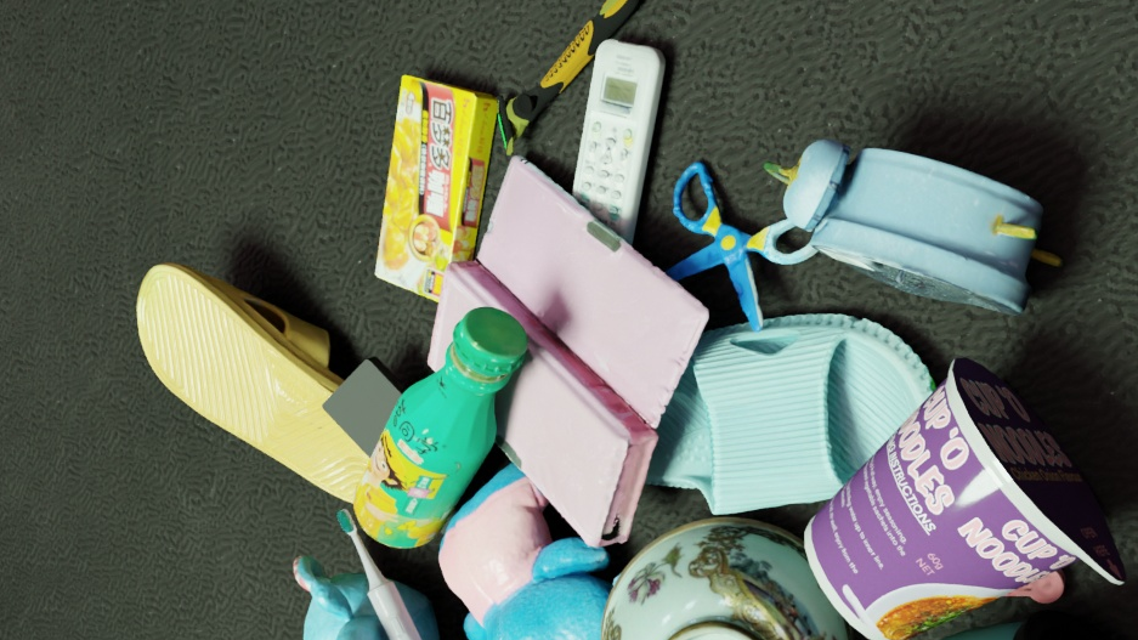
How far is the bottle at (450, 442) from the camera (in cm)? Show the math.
Edge pixels: (510, 314), (374, 541)
Physical size across the line of sight ≈ 17.5 cm
Size in pixels = sqrt((510 - 374)^2 + (541 - 314)^2) = 265 px
Focal length ≈ 1110 px
Depth = focal length * physical size / size in pixels = 1110 * 17.5 / 265 = 73.3 cm
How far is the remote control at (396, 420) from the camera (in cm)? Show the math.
Edge pixels: (374, 360), (374, 539)
Physical size across the line of sight ≈ 13.4 cm
Size in pixels = 539 - 360 = 179 px
Depth = focal length * physical size / size in pixels = 1110 * 13.4 / 179 = 83.1 cm
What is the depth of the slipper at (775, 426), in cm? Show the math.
Edge pixels: (658, 429), (932, 389)
Physical size across the line of sight ≈ 17.0 cm
Size in pixels = sqrt((932 - 658)^2 + (429 - 389)^2) = 277 px
Depth = focal length * physical size / size in pixels = 1110 * 17.0 / 277 = 68.1 cm
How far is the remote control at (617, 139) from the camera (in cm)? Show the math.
Edge pixels: (634, 43), (602, 221)
Physical size across the line of sight ≈ 11.8 cm
Size in pixels = sqrt((634 - 602)^2 + (221 - 43)^2) = 181 px
Depth = focal length * physical size / size in pixels = 1110 * 11.8 / 181 = 72.4 cm
